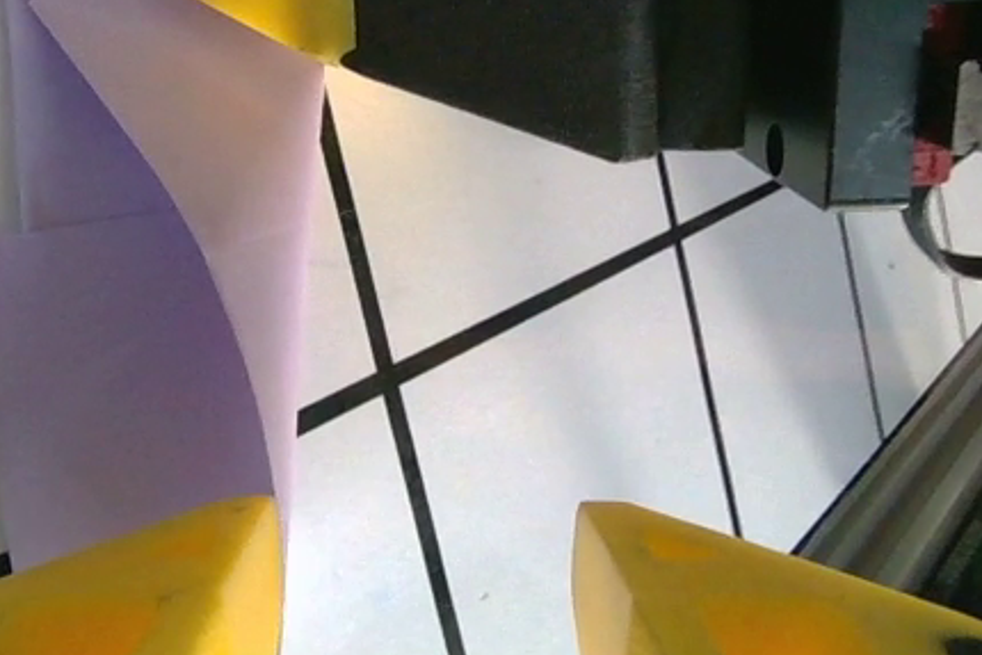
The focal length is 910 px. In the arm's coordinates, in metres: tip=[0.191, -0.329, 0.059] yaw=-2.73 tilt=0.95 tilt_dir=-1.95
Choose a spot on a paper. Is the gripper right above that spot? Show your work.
Paper: at (165, 112)
Where the gripper would land: (177, 490)
Error right in the image ≈ -0.005 m
Error up in the image ≈ 0.054 m
Image right, in the arm's axes = (cos(yaw), sin(yaw)) = (cos(-2.73), sin(-2.73)) = (-0.916, -0.400)
Image up, in the arm's axes = (-sin(yaw), cos(yaw)) = (0.400, -0.916)
Move = error right × image right + error up × image up = -0.005 × (-0.916, -0.400) + 0.054 × (0.400, -0.916) = (0.026, -0.047) m
Target = tip + move = (0.191, -0.329) + (0.026, -0.047) = (0.217, -0.376) m
Length of the move = √(0.026² + (-0.047)²) = 0.054 m
Lined up (within 0.02 m)? 0.054 ≥ 0.02, so no
